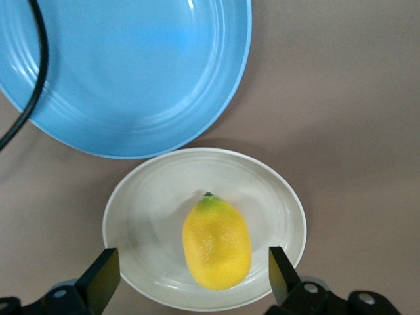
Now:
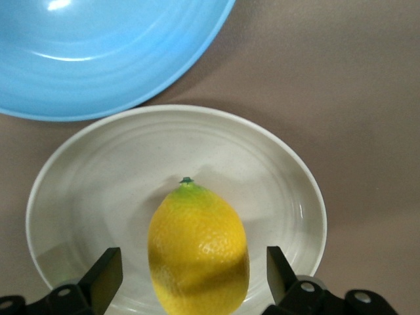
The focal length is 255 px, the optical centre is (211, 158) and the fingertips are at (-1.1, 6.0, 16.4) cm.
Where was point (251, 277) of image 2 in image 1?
[252, 264]
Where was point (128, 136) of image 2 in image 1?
[168, 166]
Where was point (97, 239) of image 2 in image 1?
[144, 235]
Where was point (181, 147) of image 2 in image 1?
[204, 171]
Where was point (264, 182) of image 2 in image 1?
[262, 194]
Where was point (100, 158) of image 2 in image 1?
[149, 179]
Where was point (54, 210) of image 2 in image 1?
[118, 214]
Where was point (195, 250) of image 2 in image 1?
[214, 239]
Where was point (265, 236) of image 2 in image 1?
[264, 232]
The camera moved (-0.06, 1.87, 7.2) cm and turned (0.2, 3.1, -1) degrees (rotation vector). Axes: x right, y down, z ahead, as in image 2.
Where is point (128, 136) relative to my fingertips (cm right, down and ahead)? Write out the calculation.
Match in image 1: (168, 166)
Lens distortion: small
Corrected for the turn = (168, 166) rotated by (-0.2, -3.1, 1) degrees = (154, 166)
Shift in y = 166 − 136 = 30 px
Pixels from centre = 166 − 158 = 8 px
Depth = (focal length × move down − pixels from centre × move ahead) / shift = (255 × 1.87 − 8 × 7.2) / 30 = (476.85 − 57.6) / 30 = 419.25 / 30 = 14.0 cm
Right of the camera = (x − centre x) × depth / focal length = (128 − 211) × 14.0 / 255 = -4.6 cm
Down from the camera = (y − centre y) × depth / focal length = (136 − 158) × 14.0 / 255 = -1.2 cm
Offset = (right, down, depth) − fingertips = (-4.6, -1.2, 14.0) − (-1.1, 6.0, 16.4) = (-3.5, -7.2, -2.4) cm
Would the fingertips close on that exact spot? no
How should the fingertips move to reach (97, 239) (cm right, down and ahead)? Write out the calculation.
Match in image 1: (144, 235)
Lens distortion: small
Corrected for the turn = (144, 235) rotated by (-0.2, -3.1, 1) degrees = (128, 236)
Shift in x = 128 − 97 = 31 px
Pixels from centre = 128 − 211 = -83 px
Depth = (focal length × move right − pixels from centre × move ahead) / shift = (255 × (-0.06) − (-83) × 7.2) / 31 = (-15.3 − (-597.6)) / 31 = 582.3 / 31 = 18.8 cm
Right of the camera ≈ -8.5 cm
Down from the camera ≈ 6.1 cm
Offset = (right, down, depth) − fingertips = (-8.5, 6.1, 18.8) − (-1.1, 6.0, 16.4) = (-7.4, 0.1, 2.4) cm
Would the fingertips close on that exact spot? no
